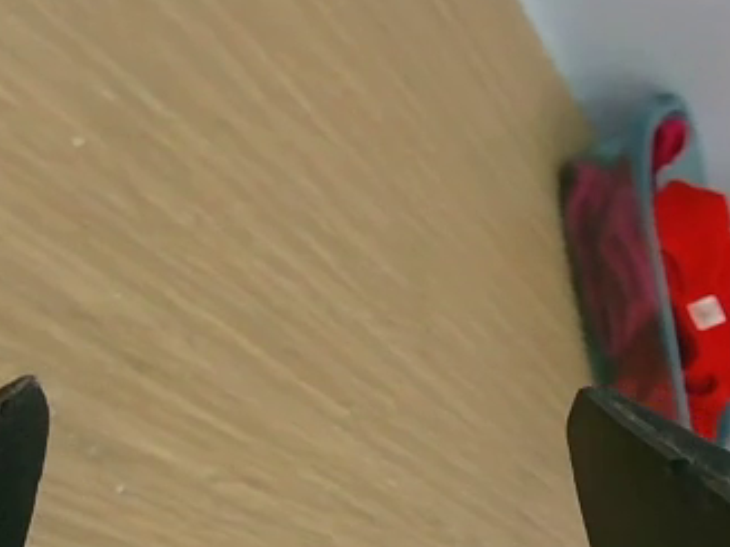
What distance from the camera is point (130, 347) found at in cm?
34.6

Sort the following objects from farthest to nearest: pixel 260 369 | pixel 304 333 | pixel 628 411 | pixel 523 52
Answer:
pixel 523 52
pixel 304 333
pixel 260 369
pixel 628 411

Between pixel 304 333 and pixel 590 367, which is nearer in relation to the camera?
pixel 304 333

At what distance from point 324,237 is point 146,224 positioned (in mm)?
130

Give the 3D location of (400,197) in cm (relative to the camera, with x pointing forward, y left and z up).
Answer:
(54.6, -2.2, 4.7)

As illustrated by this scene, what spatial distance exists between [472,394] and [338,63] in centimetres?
24.4

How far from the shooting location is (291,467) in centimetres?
42.6

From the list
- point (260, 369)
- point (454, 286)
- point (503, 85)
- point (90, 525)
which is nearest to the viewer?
point (90, 525)

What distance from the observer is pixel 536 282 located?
728 millimetres

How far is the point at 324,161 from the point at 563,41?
429 mm

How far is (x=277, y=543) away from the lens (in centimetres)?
41.2

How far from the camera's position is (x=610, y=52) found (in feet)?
2.754

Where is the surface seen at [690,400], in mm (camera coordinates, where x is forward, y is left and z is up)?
(771, -285, -111)

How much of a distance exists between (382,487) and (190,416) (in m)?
0.161

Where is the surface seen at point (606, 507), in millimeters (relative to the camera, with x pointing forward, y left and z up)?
(135, -37, -36)

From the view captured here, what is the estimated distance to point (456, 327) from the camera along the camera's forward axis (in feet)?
1.940

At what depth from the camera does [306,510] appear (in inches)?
17.05

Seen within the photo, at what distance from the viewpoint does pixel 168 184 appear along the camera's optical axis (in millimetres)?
374

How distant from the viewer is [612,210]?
75.4 cm

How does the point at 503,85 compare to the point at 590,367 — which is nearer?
the point at 503,85

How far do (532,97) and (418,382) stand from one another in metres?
0.329

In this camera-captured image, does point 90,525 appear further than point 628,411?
Yes

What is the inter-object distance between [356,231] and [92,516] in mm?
232
